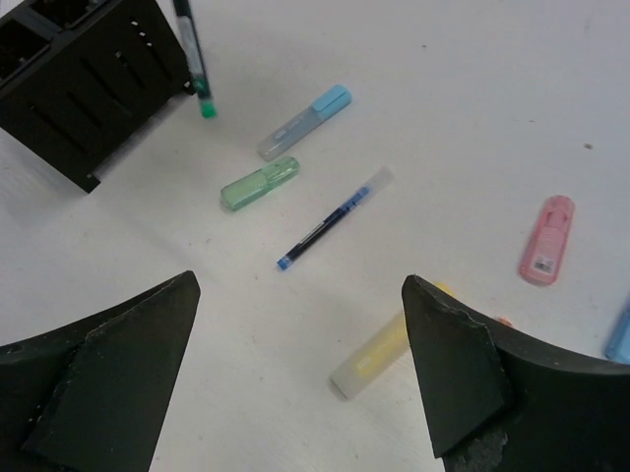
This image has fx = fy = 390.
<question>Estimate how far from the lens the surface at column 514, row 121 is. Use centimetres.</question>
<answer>38.5 cm</answer>
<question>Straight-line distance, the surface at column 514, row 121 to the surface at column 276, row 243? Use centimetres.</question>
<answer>26.8 cm</answer>
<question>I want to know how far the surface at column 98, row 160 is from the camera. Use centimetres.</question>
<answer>42.5 cm</answer>
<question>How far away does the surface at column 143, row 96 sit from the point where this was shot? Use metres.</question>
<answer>0.425 m</answer>
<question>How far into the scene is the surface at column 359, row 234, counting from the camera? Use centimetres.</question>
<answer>36.1 cm</answer>
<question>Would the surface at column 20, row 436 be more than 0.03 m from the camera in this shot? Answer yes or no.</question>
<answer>yes</answer>
